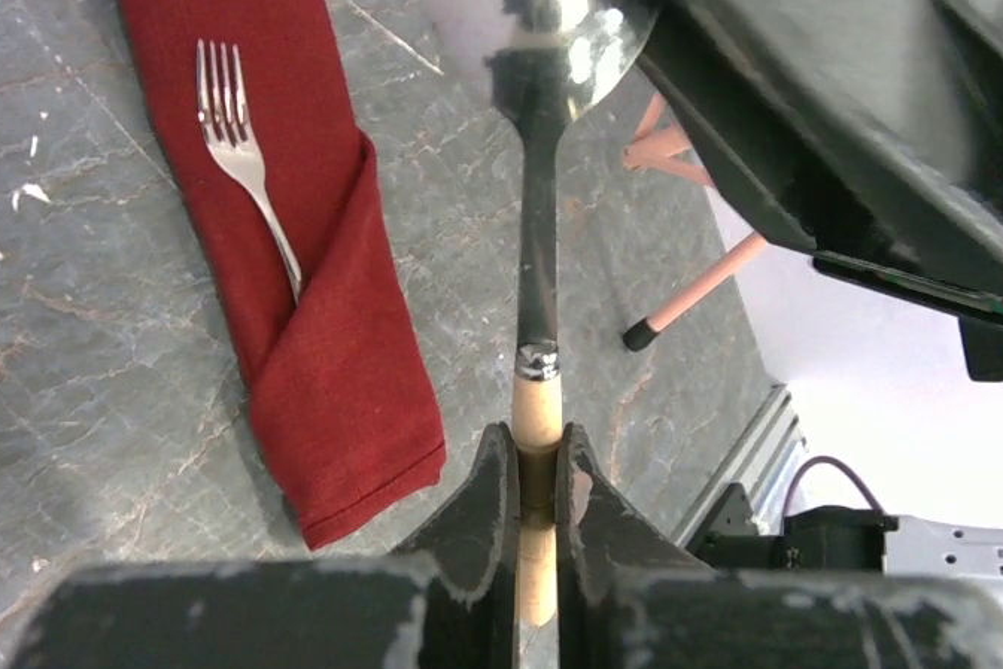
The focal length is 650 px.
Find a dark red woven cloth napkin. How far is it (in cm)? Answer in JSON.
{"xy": [343, 408], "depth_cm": 27.6}
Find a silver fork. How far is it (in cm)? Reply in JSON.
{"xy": [221, 87], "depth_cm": 26.9}
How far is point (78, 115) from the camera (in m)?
0.241
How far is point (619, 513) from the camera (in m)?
0.092
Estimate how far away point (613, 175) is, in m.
0.543
